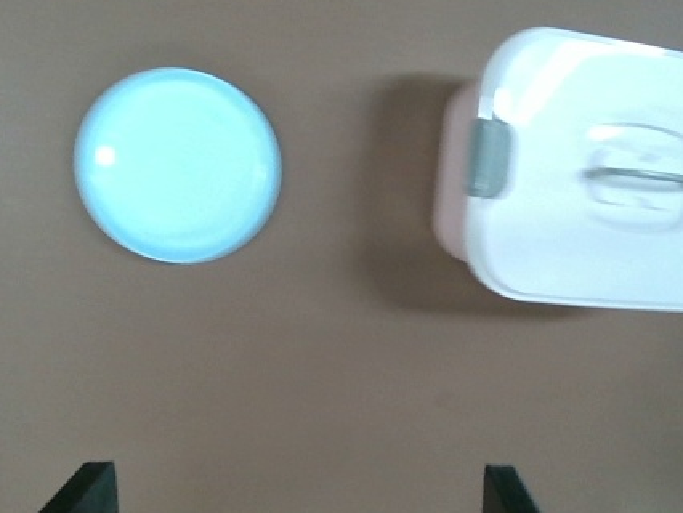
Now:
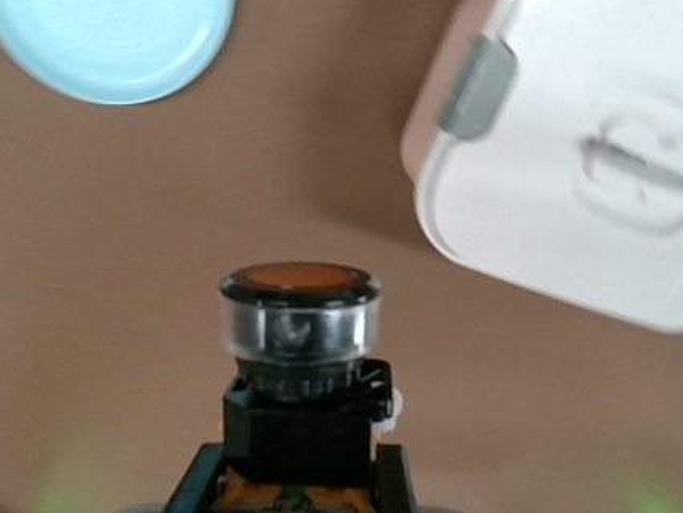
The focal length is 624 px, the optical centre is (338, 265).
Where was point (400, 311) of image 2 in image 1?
[478, 376]
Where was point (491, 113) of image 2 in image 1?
[506, 171]
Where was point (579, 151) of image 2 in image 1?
[582, 183]
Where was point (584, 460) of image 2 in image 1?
out of view
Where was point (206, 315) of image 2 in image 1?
[313, 424]
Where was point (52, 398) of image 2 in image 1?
out of view
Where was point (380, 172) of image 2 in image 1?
[425, 258]
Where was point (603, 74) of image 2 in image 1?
[579, 120]
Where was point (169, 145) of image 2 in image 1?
[250, 283]
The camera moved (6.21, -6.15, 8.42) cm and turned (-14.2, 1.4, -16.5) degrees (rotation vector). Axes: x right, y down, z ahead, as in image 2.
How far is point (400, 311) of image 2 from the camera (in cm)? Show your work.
Match in image 1: (478, 376)
Lens distortion: small
Corrected for the turn = (478, 376) rotated by (14.2, -1.4, 16.5) degrees = (445, 254)
Parallax in y = 254 - 311 = -57 px
Pixels from centre = 254 - 265 = -11 px
Depth = (focal length * move down - pixels from centre * move ahead) / parallax = (624 * (-6.15) - (-11) * 8.42) / (-57) = (-3837.6 - (-92.62)) / (-57) = -3744.98 / (-57) = 65.7 cm
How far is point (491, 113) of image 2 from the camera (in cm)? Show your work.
Match in image 1: (506, 171)
Lens distortion: small
Corrected for the turn = (506, 171) rotated by (14.2, -1.4, 16.5) degrees = (543, 61)
Parallax in x = 543 - 491 = 52 px
Pixels from centre = 543 - 338 = 205 px
Depth = (focal length * move right - pixels from centre * move ahead) / parallax = (624 * 6.21 - 205 * 8.42) / 52 = (3875.04 - 1726.1) / 52 = 2148.94 / 52 = 41.3 cm
